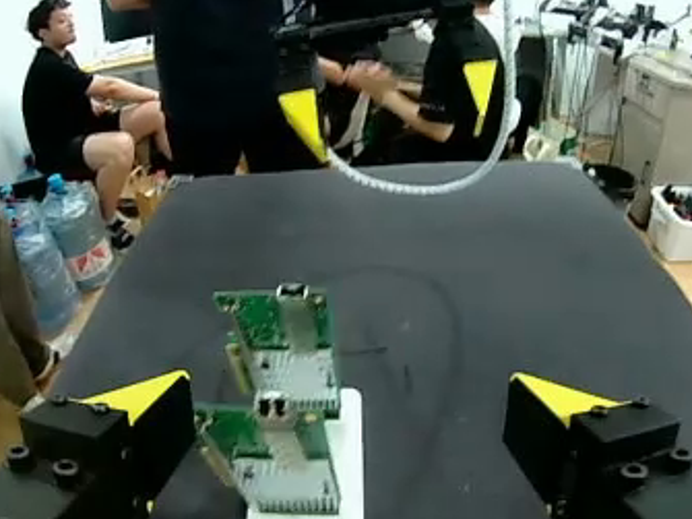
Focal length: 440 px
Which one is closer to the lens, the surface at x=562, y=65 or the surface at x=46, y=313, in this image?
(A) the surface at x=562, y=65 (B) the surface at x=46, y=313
B
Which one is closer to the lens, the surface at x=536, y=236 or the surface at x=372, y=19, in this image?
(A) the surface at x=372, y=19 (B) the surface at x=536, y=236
A
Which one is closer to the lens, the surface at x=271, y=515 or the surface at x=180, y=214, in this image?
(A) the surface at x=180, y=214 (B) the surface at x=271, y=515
B
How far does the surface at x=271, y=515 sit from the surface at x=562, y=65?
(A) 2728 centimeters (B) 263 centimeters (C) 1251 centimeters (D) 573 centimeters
B
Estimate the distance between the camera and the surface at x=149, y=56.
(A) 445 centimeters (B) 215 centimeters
B
